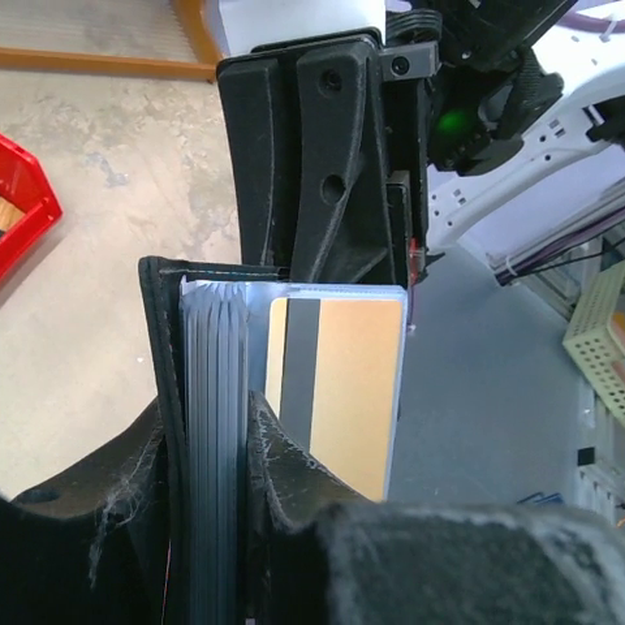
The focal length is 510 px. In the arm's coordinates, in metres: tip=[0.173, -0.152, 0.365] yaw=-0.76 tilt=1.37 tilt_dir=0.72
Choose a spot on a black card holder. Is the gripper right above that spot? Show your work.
Black card holder: pixel (162, 274)
Going straight down, the gripper lands at: (47, 535)
Offset right in the image ≈ -0.029 m (measured in the arm's xy plane; from this camera angle, the point appears right of the landing spot)
Offset up in the image ≈ 0.014 m
Image right, in the arm's axes = (cos(yaw), sin(yaw)) = (cos(-0.76), sin(-0.76)) = (0.725, -0.689)
Image up, in the arm's axes = (-sin(yaw), cos(yaw)) = (0.689, 0.725)
Move = offset right × image right + offset up × image up = -0.029 × (0.725, -0.689) + 0.014 × (0.689, 0.725) = (-0.011, 0.030) m
New position = tip + move = (0.173, -0.152) + (-0.011, 0.030) = (0.162, -0.122) m
Distance to move = √((-0.011)² + 0.030²) = 0.032 m
Lined up (within 0.02 m)? 0.032 ≥ 0.02, so no
